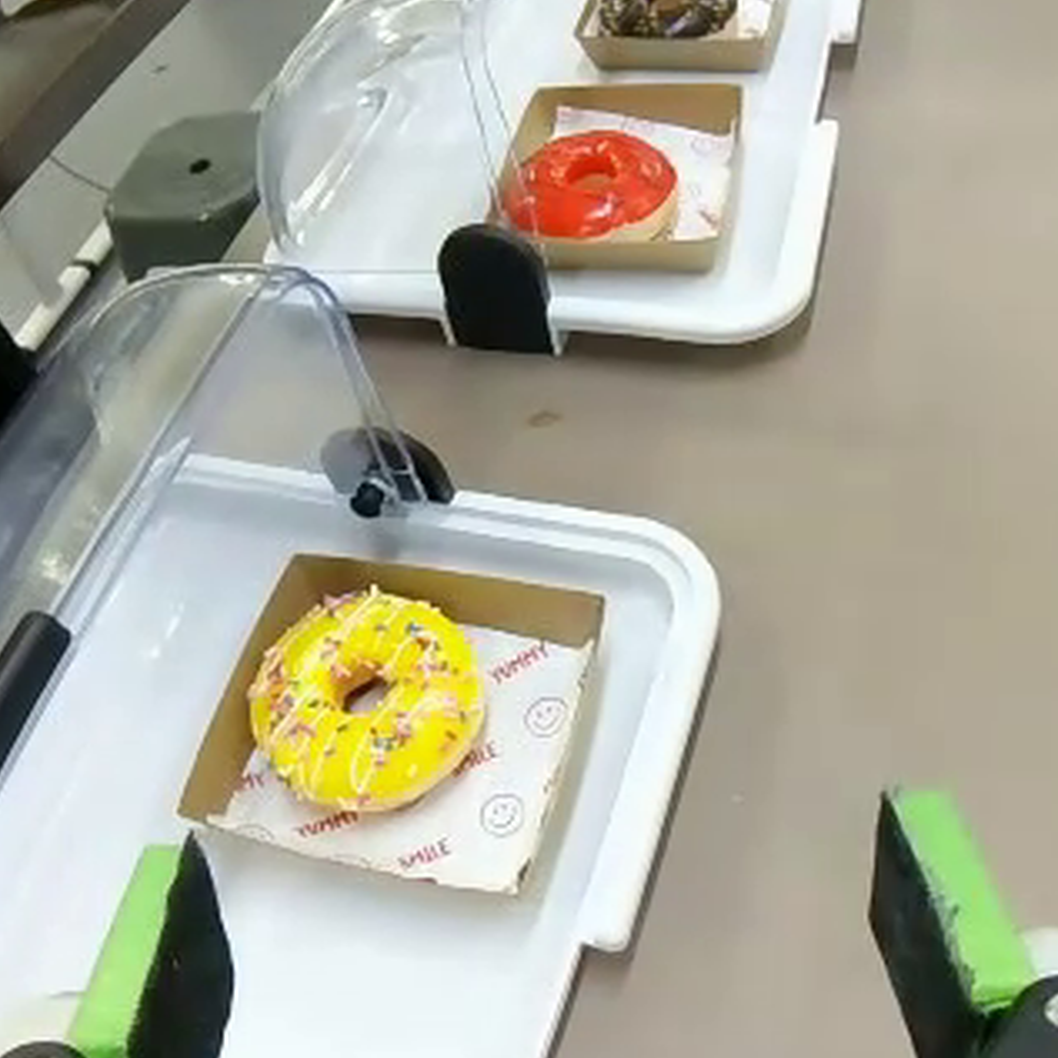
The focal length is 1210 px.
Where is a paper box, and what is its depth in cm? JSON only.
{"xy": [475, 832], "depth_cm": 45.0}
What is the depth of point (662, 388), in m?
0.589
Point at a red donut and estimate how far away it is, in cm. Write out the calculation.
Pixel: (602, 181)
Endpoints: (522, 185), (675, 185)
Size in pixels = 675 - 522 = 153 px
Real size ≈ 8.4 cm
Depth = focal length × real size / size in pixels = 1210 × 8.4 / 153 = 66.4 cm
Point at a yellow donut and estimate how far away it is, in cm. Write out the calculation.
Pixel: (388, 755)
Endpoints: (287, 781), (448, 621)
Size in pixels = √((448 - 287)² + (781 - 621)²) = 227 px
Real size ≈ 9.1 cm
Depth = focal length × real size / size in pixels = 1210 × 9.1 / 227 = 48.5 cm
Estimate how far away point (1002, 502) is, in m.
0.512
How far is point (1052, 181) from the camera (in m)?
0.640
